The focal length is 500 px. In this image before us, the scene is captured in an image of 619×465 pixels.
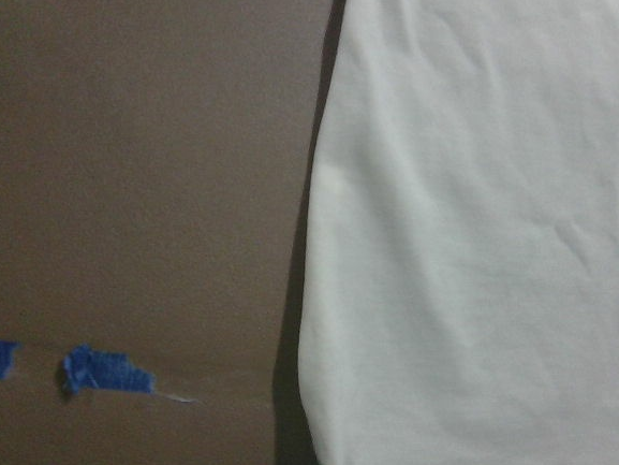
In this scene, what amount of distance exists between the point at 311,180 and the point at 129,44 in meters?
0.068

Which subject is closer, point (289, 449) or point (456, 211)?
point (289, 449)

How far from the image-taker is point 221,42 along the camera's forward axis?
15.6 cm

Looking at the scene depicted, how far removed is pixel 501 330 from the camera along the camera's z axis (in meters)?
0.177

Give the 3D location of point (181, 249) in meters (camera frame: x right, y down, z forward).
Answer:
(-0.038, 0.005, 0.146)

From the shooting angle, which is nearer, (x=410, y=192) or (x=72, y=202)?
(x=72, y=202)

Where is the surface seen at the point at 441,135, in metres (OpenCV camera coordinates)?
(0.046, -0.034, 0.176)

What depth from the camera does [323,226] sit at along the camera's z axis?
16.0 centimetres

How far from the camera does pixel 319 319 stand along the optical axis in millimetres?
157

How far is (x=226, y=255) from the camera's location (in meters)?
0.150

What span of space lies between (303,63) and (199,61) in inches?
1.32

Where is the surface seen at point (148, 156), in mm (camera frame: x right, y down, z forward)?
(-47, -22, 146)

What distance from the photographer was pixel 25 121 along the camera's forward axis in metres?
0.136

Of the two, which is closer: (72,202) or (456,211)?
(72,202)

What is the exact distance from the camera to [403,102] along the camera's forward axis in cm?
17.2

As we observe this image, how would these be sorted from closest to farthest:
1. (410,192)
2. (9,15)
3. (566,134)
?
(9,15) → (410,192) → (566,134)

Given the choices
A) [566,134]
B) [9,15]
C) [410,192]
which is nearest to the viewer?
[9,15]

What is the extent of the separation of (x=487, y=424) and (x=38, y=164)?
16.4 cm

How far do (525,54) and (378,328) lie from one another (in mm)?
119

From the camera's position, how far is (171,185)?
14.7 cm

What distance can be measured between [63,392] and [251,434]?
0.054 meters

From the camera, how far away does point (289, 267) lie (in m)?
0.156
